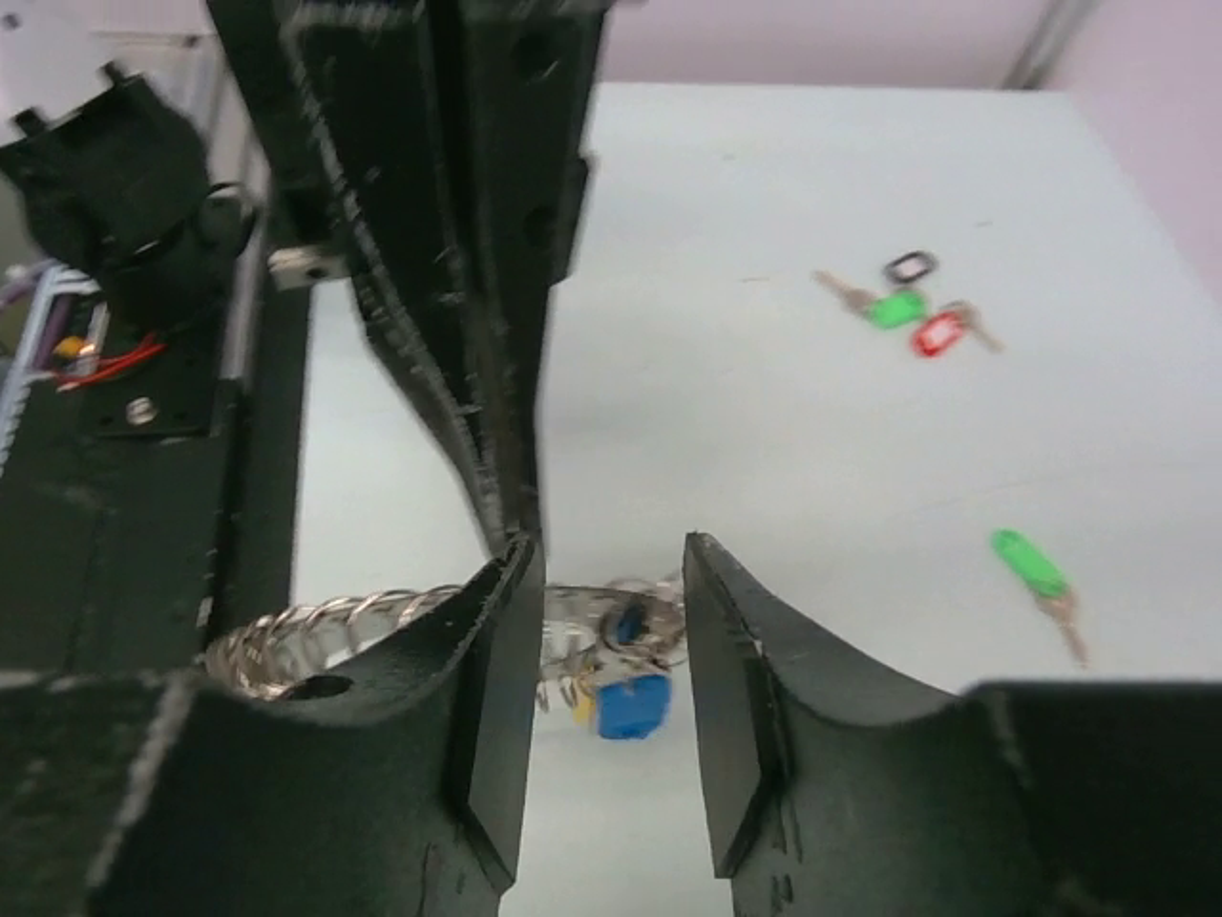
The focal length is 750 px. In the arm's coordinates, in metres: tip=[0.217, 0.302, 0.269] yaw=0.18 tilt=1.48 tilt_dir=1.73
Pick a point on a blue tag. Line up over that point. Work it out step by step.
Blue tag: at (634, 705)
Where the gripper would land: (586, 652)
Gap right in the image ≈ 0.016 m
Gap up in the image ≈ -0.005 m
Image right, in the arm's axes = (cos(yaw), sin(yaw)) = (cos(0.18), sin(0.18)) = (0.984, 0.179)
Image up, in the arm's axes = (-sin(yaw), cos(yaw)) = (-0.179, 0.984)
Move = gap right * image right + gap up * image up = 0.016 * (0.984, 0.179) + (-0.005) * (-0.179, 0.984) = (0.017, -0.002) m
Goal = tip + move = (0.217, 0.302) + (0.017, -0.002) = (0.234, 0.300) m
Length of the move = sqrt(0.017^2 + (-0.002)^2) = 0.017 m
Lined up before moving (within 0.02 m)? 0.017 < 0.02, so yes
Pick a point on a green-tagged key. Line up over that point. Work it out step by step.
Green-tagged key: at (1024, 558)
Where the gripper would land: (586, 652)
Gap right in the image ≈ 0.279 m
Gap up in the image ≈ 0.132 m
Image right, in the arm's axes = (cos(yaw), sin(yaw)) = (cos(0.18), sin(0.18)) = (0.984, 0.179)
Image up, in the arm's axes = (-sin(yaw), cos(yaw)) = (-0.179, 0.984)
Move = gap right * image right + gap up * image up = 0.279 * (0.984, 0.179) + 0.132 * (-0.179, 0.984) = (0.251, 0.180) m
Goal = tip + move = (0.217, 0.302) + (0.251, 0.180) = (0.468, 0.482) m
Length of the move = sqrt(0.251^2 + 0.180^2) = 0.309 m
Lined up before moving (within 0.02 m)? 0.309 >= 0.02, so no
